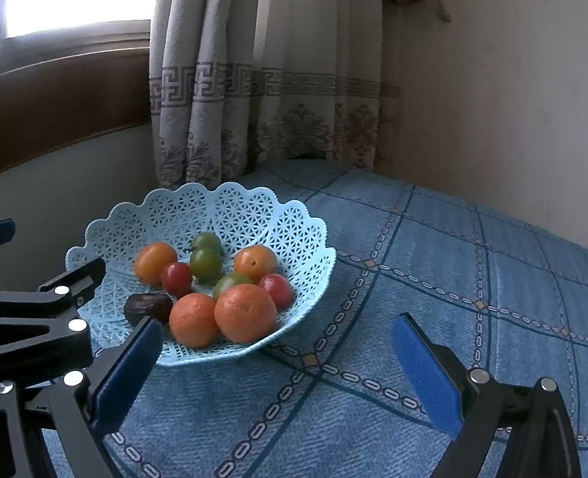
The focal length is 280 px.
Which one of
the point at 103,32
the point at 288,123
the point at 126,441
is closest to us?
the point at 126,441

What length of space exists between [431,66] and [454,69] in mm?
90

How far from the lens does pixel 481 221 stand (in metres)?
0.392

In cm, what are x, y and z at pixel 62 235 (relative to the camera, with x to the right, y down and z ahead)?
(-29.7, -0.4, 27.8)

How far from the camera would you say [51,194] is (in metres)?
0.252

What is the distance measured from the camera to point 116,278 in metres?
0.215

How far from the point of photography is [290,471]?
12.0cm

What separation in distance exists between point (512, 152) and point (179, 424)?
122.7 cm

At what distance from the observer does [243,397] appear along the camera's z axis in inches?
6.33

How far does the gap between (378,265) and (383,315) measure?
67mm

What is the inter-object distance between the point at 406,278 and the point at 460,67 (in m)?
1.012

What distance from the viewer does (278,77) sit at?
42.1 centimetres

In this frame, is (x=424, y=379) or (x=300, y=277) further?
(x=300, y=277)

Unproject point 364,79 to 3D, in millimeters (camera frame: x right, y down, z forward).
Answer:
(193, -423, 658)

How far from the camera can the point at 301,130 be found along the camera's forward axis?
59.1 cm

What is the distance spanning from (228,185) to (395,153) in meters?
0.985

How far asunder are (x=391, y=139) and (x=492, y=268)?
35.52 inches

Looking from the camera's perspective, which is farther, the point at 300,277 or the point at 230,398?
the point at 300,277

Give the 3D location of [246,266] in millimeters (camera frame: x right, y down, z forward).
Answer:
(-37, 22, 223)

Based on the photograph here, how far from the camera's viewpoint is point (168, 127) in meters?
0.291

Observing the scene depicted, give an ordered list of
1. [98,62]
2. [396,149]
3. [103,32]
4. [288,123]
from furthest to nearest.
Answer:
[396,149] → [288,123] → [103,32] → [98,62]

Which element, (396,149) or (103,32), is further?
(396,149)

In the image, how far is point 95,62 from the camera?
0.236 m
